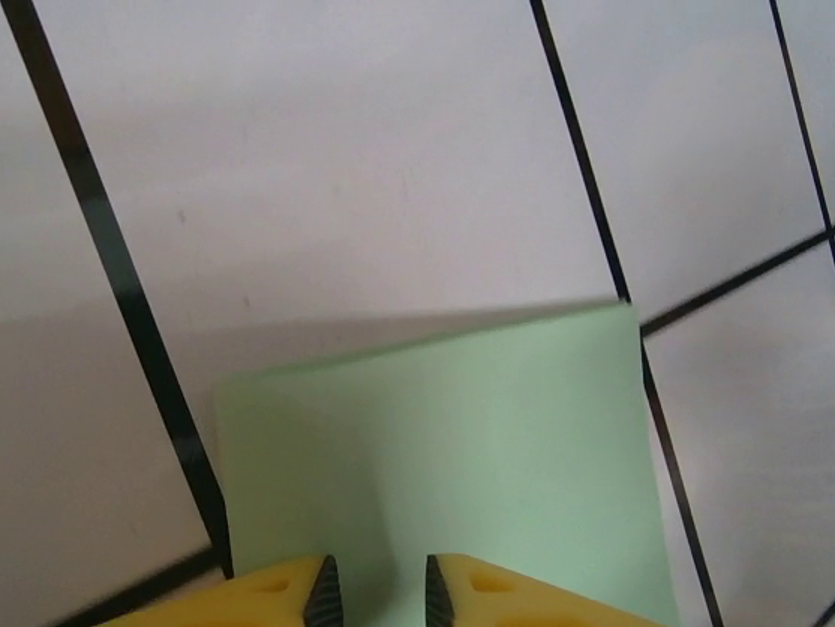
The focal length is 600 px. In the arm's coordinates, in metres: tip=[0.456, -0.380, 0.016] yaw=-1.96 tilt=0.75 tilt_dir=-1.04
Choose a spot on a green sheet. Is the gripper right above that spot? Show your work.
Green sheet: at (463, 452)
Where the gripper would land: (363, 572)
Offset right in the picture ≈ 0.020 m
Offset up in the picture ≈ 0.020 m
Picture right, in the arm's axes = (cos(yaw), sin(yaw)) = (cos(-1.96), sin(-1.96)) = (-0.379, -0.925)
Picture up, in the arm's axes = (-sin(yaw), cos(yaw)) = (0.925, -0.379)
Move = offset right × picture right + offset up × picture up = 0.020 × (-0.379, -0.925) + 0.020 × (0.925, -0.379) = (0.011, -0.026) m
Target = tip + move = (0.456, -0.380) + (0.011, -0.026) = (0.467, -0.406) m
Distance to move = √(0.011² + (-0.026)²) = 0.028 m
Lined up (within 0.02 m)? 0.028 ≥ 0.02, so no
